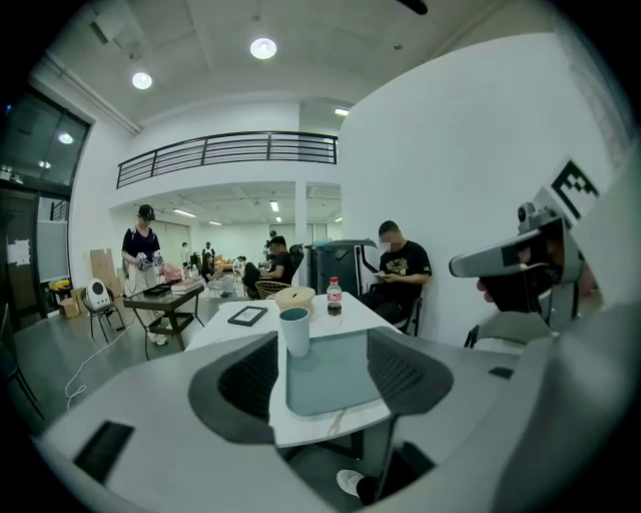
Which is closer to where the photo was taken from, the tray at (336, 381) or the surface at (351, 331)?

tray at (336, 381)

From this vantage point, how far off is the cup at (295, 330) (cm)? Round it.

35

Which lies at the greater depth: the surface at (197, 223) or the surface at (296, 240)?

surface at (197, 223)

